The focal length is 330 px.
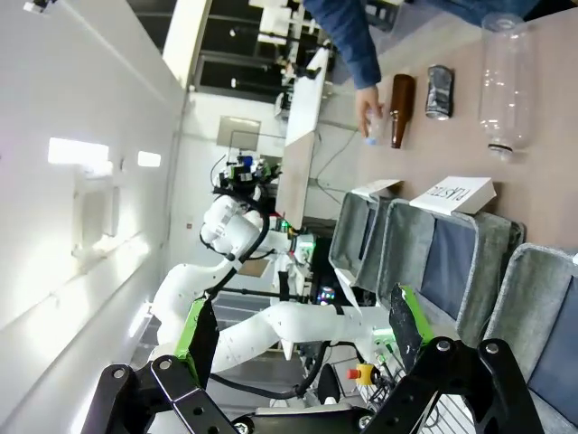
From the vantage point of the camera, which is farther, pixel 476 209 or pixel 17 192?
pixel 17 192

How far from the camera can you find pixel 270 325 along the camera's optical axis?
0.885 metres

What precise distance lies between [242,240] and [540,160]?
2.702 feet

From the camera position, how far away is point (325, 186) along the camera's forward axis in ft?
9.010

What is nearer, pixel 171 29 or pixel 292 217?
pixel 292 217

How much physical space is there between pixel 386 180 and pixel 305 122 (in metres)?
1.448

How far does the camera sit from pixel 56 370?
6.638 ft

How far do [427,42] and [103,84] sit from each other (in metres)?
2.825

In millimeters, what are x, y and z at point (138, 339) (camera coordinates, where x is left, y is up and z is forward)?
(2069, -1588, 4025)

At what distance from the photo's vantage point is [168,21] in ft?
16.811

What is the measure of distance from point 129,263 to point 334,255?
358.0 cm

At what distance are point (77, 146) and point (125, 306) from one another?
2306 mm

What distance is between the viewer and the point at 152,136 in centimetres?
425.3

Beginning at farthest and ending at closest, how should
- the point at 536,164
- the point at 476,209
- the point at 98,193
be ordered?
the point at 98,193
the point at 476,209
the point at 536,164

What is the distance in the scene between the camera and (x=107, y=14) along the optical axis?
2215 mm

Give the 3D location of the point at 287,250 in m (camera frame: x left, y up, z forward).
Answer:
(0.011, -0.180, 2.190)

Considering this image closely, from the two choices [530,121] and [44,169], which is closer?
[530,121]

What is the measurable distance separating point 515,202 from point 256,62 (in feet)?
20.377

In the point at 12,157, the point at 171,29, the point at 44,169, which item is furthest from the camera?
the point at 171,29

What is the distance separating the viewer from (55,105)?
1868 mm

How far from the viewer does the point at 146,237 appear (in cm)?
448.1

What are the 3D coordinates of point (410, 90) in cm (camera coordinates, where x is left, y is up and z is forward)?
(-30.9, 33.8, 75.7)

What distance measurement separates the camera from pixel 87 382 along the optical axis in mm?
2546
